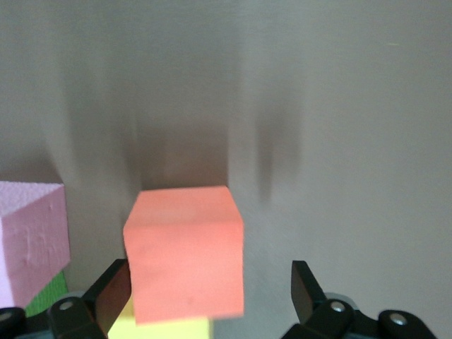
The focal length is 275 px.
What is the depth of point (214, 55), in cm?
17.8
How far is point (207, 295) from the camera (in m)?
0.146
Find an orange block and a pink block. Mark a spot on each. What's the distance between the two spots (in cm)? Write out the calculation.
Orange block: at (184, 252), depth ≈ 14.0 cm
Pink block: at (31, 241), depth ≈ 16.6 cm
Offset in the image plane ≈ 9.8 cm
Depth offset = 16.6 - 14.0 = 2.6 cm
Distance = √(offset in the image plane² + depth offset²) = √(9.8² + 2.6²) = 10.1 cm
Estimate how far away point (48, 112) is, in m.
0.185
